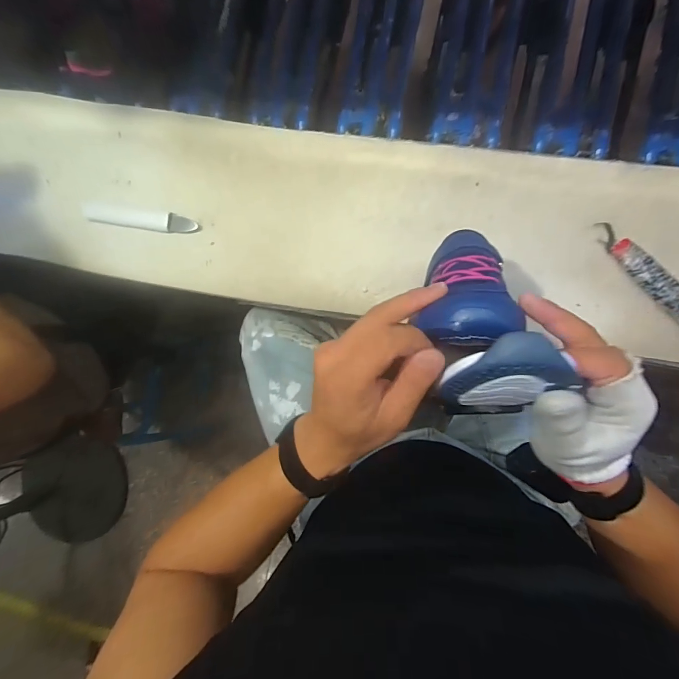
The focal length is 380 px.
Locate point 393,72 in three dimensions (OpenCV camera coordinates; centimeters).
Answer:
(8.0, -39.7, 56.2)

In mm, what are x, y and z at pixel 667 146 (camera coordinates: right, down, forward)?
(433, -254, 500)

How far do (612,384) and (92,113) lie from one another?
28.27 inches

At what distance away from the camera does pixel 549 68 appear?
1.760ft

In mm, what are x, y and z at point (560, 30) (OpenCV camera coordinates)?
(304, -425, 520)

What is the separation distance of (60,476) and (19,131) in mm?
1102

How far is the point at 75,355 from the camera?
2.185 feet

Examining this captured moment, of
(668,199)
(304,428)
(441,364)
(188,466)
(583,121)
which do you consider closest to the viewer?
(441,364)

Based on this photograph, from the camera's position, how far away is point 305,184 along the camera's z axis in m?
0.512

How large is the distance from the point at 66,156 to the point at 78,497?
120.0 cm

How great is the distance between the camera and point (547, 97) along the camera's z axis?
21.36 inches

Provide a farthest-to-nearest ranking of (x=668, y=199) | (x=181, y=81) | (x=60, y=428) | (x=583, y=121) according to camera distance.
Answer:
(x=60, y=428)
(x=181, y=81)
(x=583, y=121)
(x=668, y=199)

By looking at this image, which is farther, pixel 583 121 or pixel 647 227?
pixel 583 121

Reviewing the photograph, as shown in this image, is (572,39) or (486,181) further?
(572,39)

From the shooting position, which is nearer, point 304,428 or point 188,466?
point 304,428

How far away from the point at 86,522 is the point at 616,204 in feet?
5.610

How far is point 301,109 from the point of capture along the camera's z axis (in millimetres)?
582

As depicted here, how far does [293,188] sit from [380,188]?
0.119 metres

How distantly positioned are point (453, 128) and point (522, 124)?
0.103 metres

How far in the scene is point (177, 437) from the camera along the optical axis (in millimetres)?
1291

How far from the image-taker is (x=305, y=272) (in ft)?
1.696

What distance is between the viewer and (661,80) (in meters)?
0.509

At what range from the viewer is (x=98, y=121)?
1.806 ft
